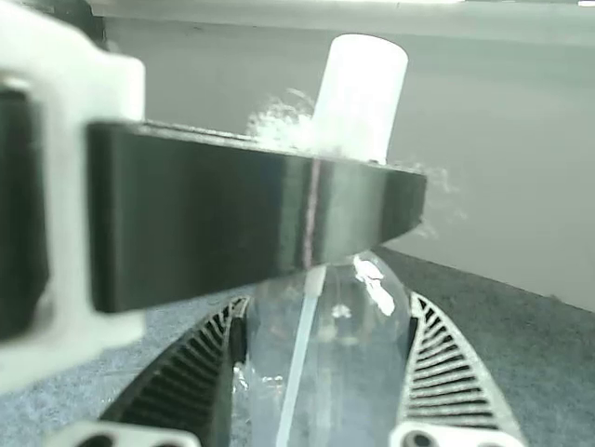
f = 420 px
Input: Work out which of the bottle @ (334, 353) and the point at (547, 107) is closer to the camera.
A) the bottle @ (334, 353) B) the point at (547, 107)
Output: A
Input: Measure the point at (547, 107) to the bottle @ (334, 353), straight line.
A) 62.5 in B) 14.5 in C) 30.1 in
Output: B
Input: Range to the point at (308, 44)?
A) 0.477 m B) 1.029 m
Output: A
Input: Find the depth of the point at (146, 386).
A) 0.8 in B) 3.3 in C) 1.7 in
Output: B
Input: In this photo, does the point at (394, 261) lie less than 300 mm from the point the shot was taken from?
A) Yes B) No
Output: B
